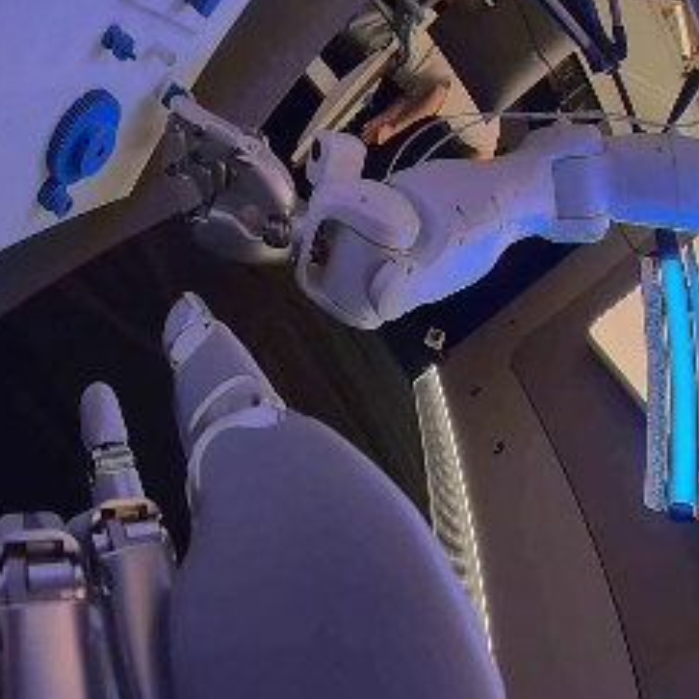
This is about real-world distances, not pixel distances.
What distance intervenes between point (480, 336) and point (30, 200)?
111.70 inches

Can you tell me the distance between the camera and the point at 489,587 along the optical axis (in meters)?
1.504

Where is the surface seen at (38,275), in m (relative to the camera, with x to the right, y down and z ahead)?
(-0.293, -0.077, 0.303)

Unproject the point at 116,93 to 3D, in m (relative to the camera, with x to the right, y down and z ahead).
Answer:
(-0.149, -0.160, 0.236)

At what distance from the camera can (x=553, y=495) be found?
1622mm

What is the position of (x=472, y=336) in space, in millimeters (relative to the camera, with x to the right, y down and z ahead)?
(887, -99, 2887)

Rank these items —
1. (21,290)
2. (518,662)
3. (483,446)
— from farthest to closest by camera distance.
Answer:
1. (483,446)
2. (518,662)
3. (21,290)

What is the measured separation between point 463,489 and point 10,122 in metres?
2.094

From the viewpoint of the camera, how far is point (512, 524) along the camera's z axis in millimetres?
1657

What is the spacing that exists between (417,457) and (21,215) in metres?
2.292

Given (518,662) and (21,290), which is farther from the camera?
(518,662)

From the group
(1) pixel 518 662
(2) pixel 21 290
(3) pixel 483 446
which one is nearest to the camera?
(2) pixel 21 290

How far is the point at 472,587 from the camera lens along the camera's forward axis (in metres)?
1.520

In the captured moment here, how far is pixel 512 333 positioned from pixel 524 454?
89.0cm

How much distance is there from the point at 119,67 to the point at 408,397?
259.3 cm

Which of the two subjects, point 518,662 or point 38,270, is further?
point 518,662

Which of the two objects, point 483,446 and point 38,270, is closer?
point 38,270

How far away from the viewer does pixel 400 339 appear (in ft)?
9.521

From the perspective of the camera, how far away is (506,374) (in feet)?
7.775

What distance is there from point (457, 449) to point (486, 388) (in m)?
0.382

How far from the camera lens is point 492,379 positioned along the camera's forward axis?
2424 millimetres

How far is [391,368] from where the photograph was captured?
8.771ft

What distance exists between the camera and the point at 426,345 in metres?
2.916
